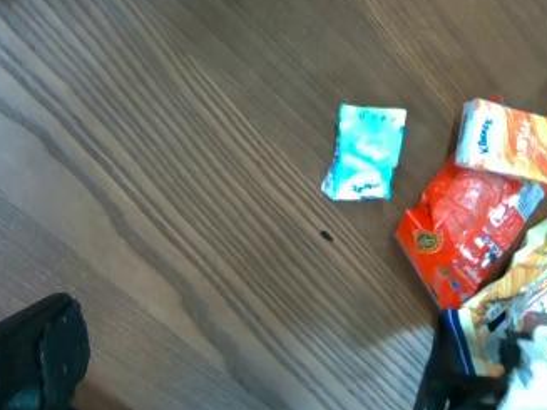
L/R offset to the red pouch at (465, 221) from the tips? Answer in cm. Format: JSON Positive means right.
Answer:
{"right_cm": 8.6}
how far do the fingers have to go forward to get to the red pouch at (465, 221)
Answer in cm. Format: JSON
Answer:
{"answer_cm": 28.4}
